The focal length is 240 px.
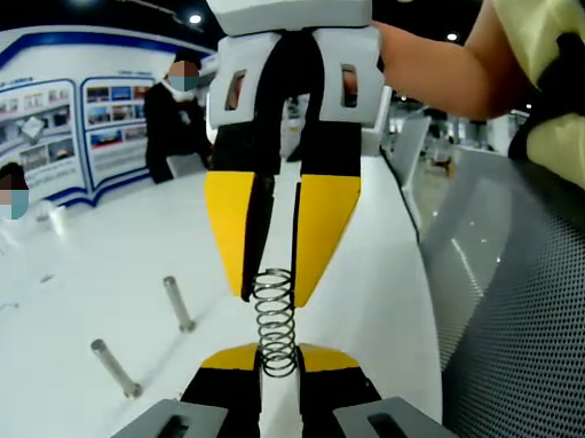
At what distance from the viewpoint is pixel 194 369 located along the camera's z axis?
156 millimetres

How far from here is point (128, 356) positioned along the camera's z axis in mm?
159

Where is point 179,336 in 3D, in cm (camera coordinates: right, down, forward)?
(-10.6, 11.1, 19.2)

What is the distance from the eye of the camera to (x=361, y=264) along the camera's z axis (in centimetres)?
29.9

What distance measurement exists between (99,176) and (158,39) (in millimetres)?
1826

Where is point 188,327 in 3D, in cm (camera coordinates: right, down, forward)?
(-9.8, 10.3, 19.8)

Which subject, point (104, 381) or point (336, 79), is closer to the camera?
point (336, 79)

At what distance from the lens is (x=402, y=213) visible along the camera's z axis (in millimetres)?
471

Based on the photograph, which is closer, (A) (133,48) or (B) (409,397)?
(B) (409,397)

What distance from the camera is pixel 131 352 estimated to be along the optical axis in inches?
6.43

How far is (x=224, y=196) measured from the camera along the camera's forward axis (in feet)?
0.277

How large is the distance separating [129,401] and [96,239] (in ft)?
1.633

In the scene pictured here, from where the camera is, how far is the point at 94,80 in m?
1.419

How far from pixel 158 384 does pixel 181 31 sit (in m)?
3.689

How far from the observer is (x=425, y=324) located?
0.187 m

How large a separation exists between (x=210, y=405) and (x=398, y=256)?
1.004ft

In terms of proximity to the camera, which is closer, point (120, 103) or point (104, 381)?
point (104, 381)
